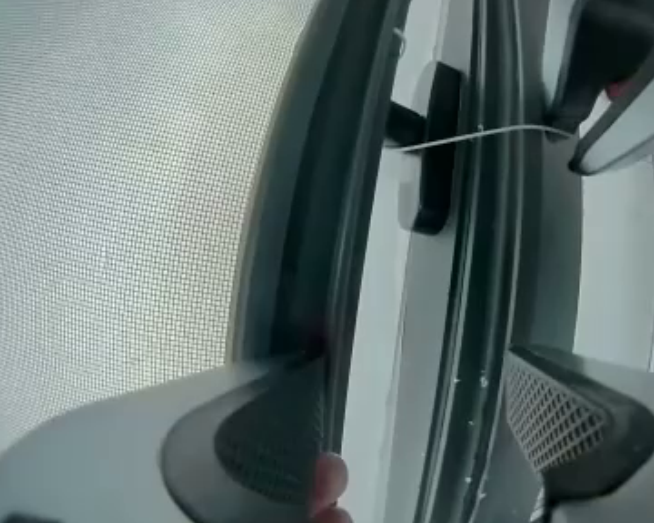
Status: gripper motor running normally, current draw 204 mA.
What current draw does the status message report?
The reported current draw is 204 mA.

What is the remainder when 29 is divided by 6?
The remainder is 5.

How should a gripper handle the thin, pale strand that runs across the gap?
Pinch it gently and pull slowly so that it doesn't snag or snap.

At what distance from the camera does the point located at column 380, row 128 appear? Roughly is fine. Use a full sentence.
The point located at column 380, row 128 sits about 11 cm away.

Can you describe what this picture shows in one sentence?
A close-up, wide-angle view shows two gripper fingers with textured pads near dark vertical strips, a black handle-like part and a fine mesh surface, with fingertips visible at the bottom.

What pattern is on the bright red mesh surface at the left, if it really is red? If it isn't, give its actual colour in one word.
White

